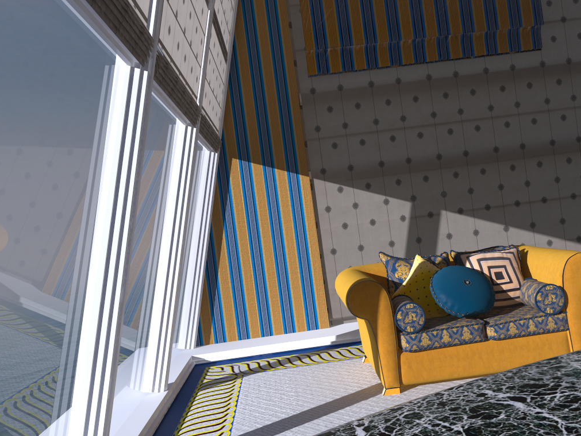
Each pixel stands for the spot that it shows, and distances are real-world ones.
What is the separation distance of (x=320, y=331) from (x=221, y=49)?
3.10 meters

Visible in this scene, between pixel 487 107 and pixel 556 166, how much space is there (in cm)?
104

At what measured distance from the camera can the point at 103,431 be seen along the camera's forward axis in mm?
2570

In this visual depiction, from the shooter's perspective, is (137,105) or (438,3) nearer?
(137,105)

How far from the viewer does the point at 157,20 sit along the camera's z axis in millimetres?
2637

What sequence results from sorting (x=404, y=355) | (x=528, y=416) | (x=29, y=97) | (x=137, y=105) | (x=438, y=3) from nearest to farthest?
(x=528, y=416) < (x=137, y=105) < (x=404, y=355) < (x=438, y=3) < (x=29, y=97)

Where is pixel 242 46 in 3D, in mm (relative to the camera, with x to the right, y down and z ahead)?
(-525, -1885, 5648)

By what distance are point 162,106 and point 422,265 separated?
22.6 meters

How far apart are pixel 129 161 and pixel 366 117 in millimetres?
3624

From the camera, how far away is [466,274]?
3.73 m

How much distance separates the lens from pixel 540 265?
152 inches

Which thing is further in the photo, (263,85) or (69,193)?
(69,193)

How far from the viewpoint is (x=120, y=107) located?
2.57 meters

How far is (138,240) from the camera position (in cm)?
2366

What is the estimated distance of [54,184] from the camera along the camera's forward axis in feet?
74.6

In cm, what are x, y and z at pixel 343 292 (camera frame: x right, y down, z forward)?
(40, 55, 375)

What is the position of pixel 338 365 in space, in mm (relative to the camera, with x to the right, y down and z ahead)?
(422, 1285, 4427)

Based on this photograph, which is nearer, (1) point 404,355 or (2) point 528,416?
(2) point 528,416

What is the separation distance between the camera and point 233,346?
17.6 ft

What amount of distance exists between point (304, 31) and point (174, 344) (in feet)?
27.6

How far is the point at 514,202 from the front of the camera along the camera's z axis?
5721 mm

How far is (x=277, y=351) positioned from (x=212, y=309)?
36.1 inches

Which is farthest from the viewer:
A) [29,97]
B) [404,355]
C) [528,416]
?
[29,97]
